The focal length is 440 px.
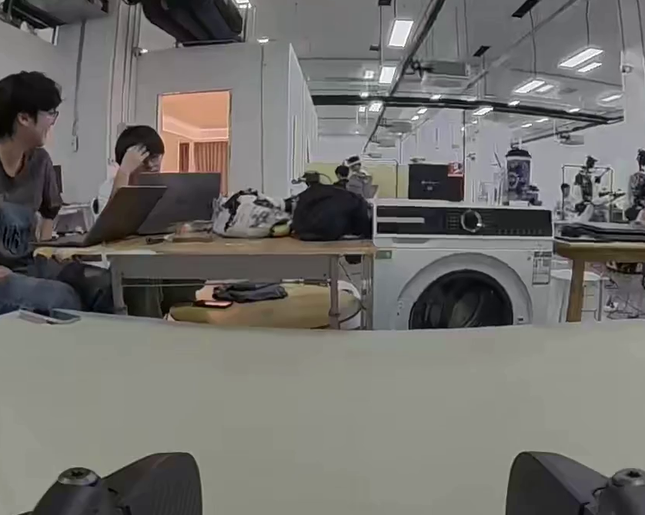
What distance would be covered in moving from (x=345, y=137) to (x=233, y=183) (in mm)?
2975

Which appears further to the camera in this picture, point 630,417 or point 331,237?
point 331,237

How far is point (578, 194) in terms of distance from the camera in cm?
615.0

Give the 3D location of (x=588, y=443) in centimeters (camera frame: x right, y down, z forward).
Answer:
(33.7, 23.9, 46.0)

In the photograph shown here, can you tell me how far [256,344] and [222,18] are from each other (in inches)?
217.03

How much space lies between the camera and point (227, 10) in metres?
5.12

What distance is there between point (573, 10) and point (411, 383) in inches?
337.95

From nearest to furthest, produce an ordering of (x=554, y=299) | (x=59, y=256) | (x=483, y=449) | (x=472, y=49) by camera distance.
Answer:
(x=483, y=449) < (x=59, y=256) < (x=554, y=299) < (x=472, y=49)

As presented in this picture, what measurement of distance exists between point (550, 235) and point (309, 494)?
1.17 m

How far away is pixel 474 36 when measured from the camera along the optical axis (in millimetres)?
7855

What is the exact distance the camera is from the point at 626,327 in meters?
0.93

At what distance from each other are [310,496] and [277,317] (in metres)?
1.24

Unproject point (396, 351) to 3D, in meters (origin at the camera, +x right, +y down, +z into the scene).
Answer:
(0.150, 0.192, 0.870)

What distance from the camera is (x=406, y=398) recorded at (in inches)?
25.32

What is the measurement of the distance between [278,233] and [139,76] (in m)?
5.77

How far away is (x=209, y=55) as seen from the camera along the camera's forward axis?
586.9cm

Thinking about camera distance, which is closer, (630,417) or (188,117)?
(630,417)

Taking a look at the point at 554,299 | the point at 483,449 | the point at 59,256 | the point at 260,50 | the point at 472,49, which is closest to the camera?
the point at 483,449

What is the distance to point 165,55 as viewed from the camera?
5.83 meters

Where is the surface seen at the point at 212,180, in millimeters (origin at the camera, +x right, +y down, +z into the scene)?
(-407, -284, 1566)

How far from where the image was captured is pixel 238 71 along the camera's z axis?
19.431ft

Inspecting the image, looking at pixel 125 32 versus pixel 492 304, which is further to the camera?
pixel 125 32

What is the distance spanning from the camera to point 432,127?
26.248 ft
